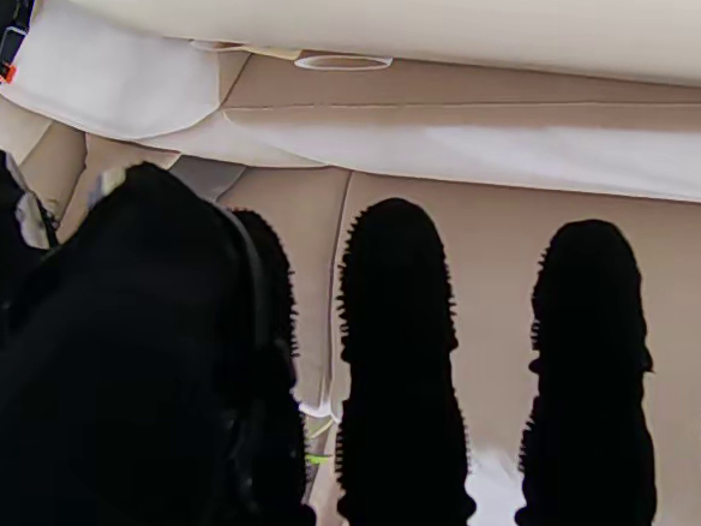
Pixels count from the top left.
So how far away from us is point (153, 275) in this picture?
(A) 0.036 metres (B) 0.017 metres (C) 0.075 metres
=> (C)
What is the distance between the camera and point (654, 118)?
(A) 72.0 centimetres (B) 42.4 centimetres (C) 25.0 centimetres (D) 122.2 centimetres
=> (B)
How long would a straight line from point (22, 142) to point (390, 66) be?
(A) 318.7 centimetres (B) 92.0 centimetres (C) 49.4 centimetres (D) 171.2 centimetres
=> (C)
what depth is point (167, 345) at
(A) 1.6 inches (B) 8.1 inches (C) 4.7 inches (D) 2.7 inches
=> (D)
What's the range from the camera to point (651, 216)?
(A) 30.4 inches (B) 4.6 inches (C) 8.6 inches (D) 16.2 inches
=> (D)
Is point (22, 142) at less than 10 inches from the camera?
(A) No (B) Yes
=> (A)
